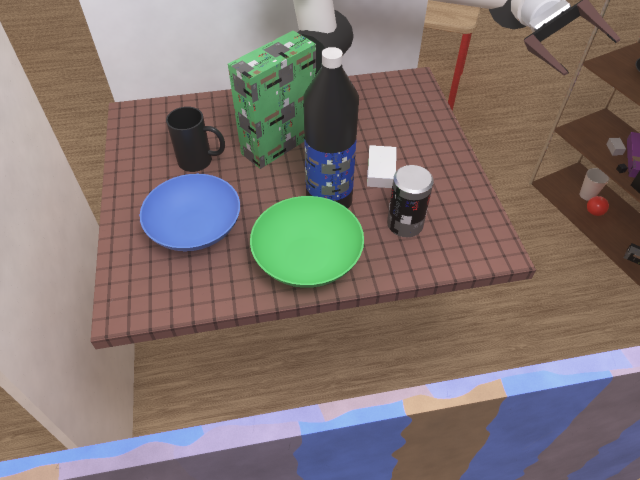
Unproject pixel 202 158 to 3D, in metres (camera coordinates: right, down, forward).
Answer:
(-0.229, -0.159, 1.084)

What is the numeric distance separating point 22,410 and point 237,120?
3.795ft

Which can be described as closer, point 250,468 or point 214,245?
point 250,468

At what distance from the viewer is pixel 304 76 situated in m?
1.035

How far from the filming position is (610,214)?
2.082 m

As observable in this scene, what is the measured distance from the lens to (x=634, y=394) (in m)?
0.464

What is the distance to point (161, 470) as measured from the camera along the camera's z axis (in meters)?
0.394

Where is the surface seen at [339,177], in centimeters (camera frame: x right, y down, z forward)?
(3.3, -10.7, 95.4)

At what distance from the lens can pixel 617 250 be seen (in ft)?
6.483

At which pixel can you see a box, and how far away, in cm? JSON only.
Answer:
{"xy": [381, 166], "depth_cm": 107.1}

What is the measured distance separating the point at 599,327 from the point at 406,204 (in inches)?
47.14

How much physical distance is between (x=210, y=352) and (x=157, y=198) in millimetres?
839

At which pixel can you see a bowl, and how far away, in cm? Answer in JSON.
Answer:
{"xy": [190, 212], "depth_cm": 102.7}

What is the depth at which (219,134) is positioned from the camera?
3.444 ft

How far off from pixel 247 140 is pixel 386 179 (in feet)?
0.912

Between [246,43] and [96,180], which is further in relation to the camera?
[96,180]

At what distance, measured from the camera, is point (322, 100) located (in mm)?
840

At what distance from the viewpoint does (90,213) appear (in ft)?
4.854
